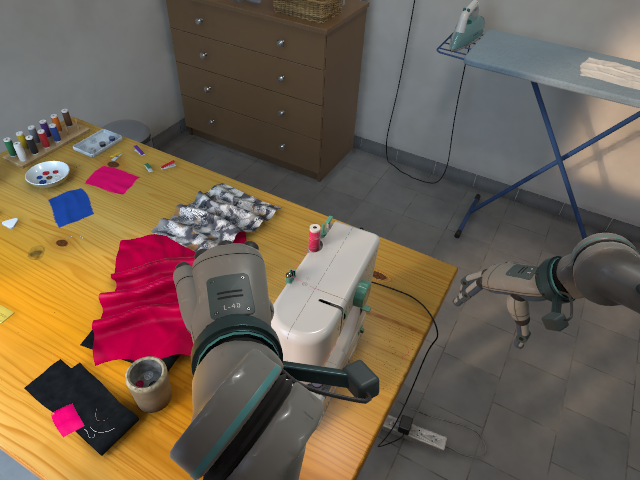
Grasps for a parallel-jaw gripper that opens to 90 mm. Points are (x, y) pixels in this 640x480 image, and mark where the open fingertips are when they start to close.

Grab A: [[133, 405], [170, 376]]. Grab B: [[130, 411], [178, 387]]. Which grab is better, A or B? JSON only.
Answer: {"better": "A", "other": "slips"}

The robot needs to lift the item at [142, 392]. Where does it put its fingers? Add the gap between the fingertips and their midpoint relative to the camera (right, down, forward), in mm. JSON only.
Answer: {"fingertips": [[128, 401], [175, 380]], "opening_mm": 90, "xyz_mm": [-321, 289, 950]}

